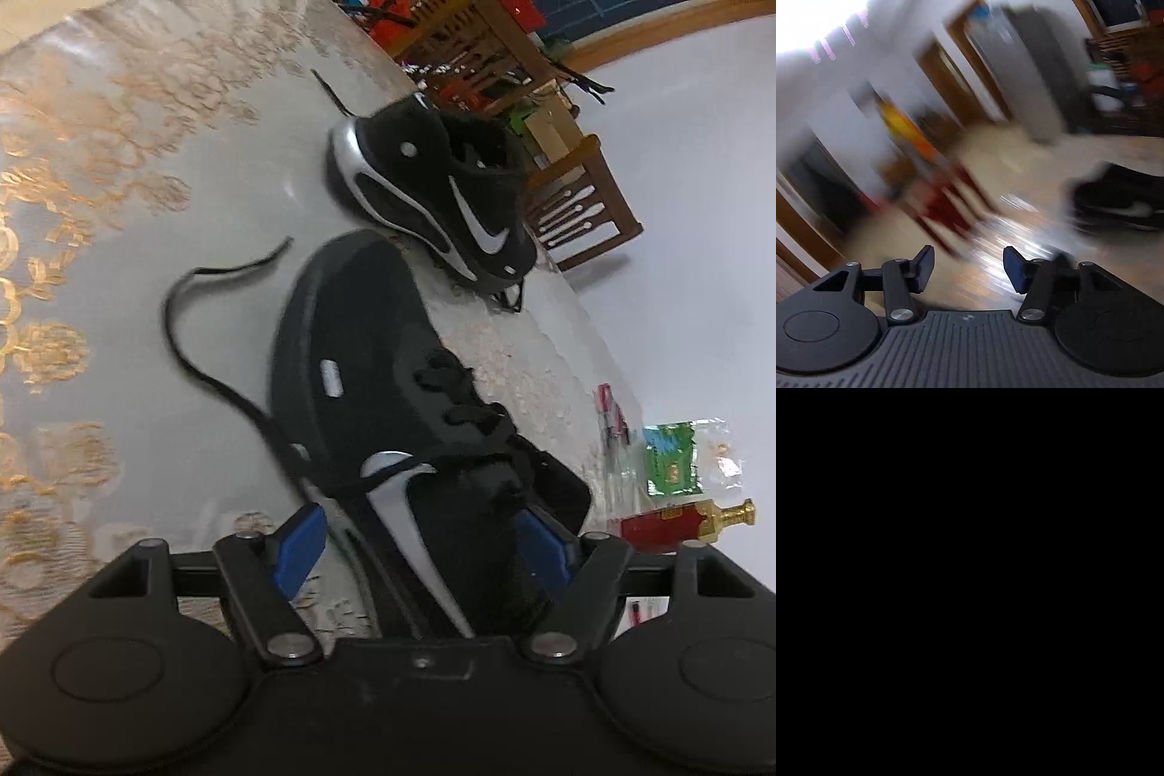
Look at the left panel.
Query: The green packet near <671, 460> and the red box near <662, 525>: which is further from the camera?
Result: the green packet
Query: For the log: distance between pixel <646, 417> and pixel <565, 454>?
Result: 29.9 inches
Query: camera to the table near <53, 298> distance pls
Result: 6.0 inches
